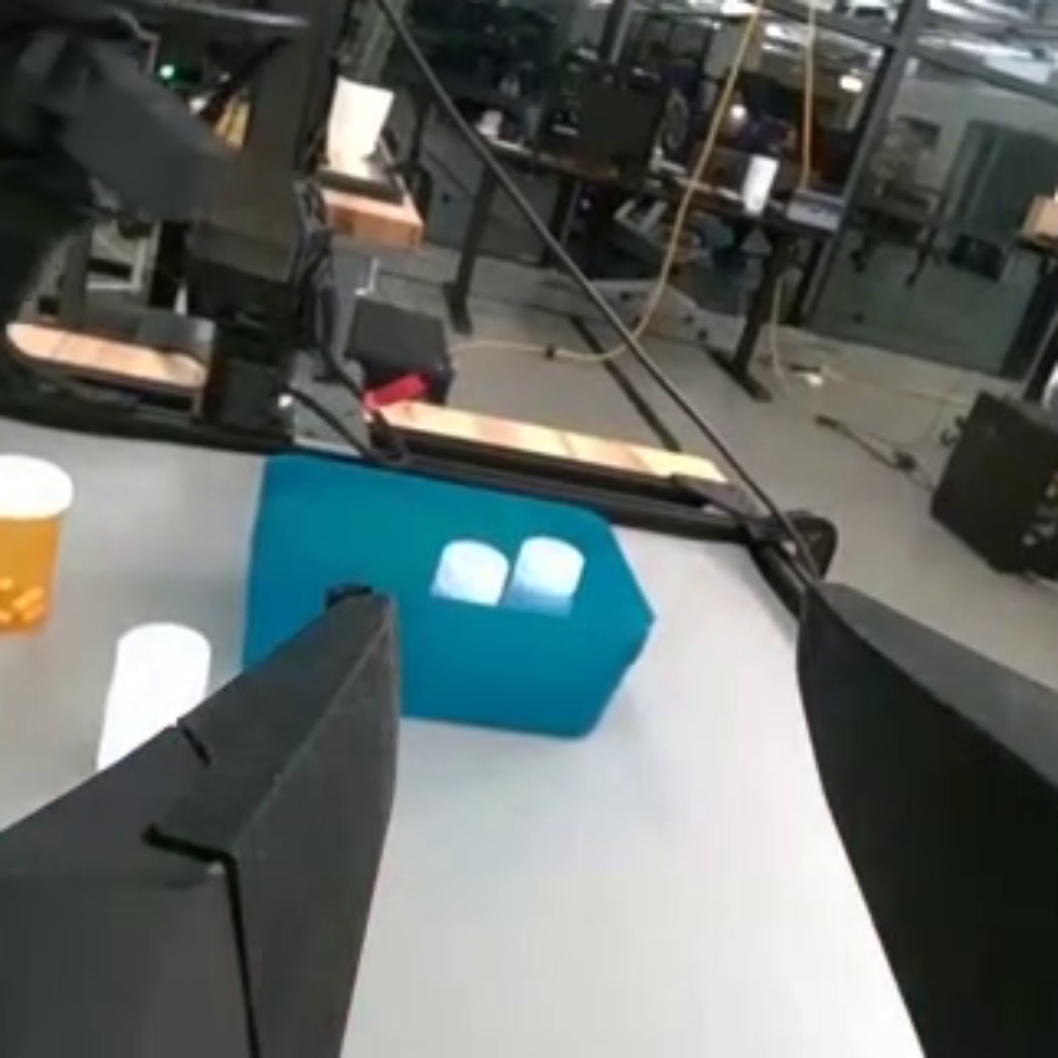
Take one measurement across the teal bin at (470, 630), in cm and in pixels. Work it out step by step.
True size ≈ 18.5 cm
Edge pixels: (249, 562), (647, 641)
Apparent size = √((647 − 249)² + (641 − 562)²) = 406 px
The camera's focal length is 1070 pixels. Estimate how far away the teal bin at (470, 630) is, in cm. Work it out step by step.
Distance = focal length × true size / apparent size = 1070 × 18.5 / 406 = 48.8 cm
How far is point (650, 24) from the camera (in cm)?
437.4
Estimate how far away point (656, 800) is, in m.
0.499
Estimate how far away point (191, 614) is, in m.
0.534
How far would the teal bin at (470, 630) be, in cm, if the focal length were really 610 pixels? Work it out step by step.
Distance = focal length × true size / apparent size = 610 × 18.5 / 406 = 27.8 cm
